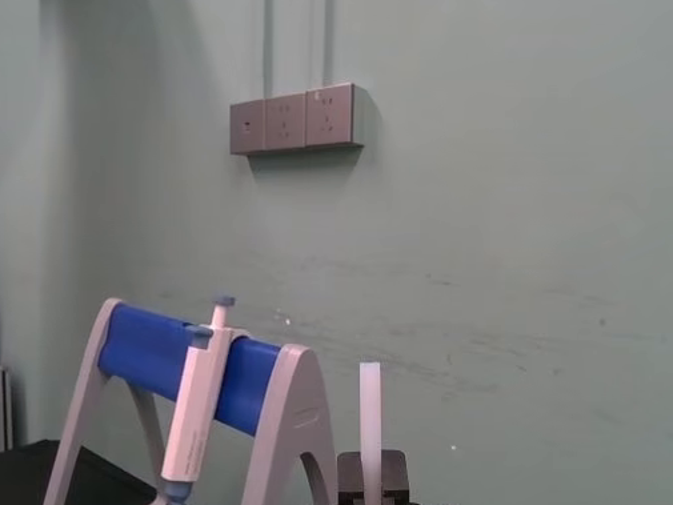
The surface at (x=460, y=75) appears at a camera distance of 715 millimetres.
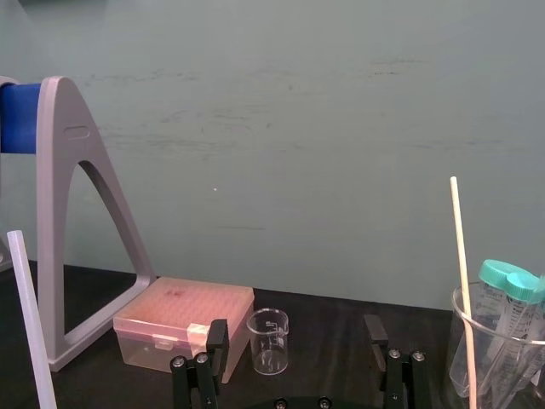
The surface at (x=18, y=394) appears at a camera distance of 303 millimetres.
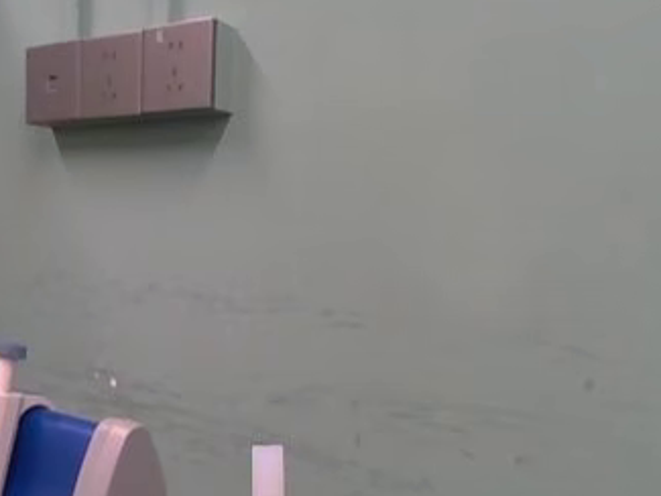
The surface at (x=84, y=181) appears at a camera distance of 894 millimetres.
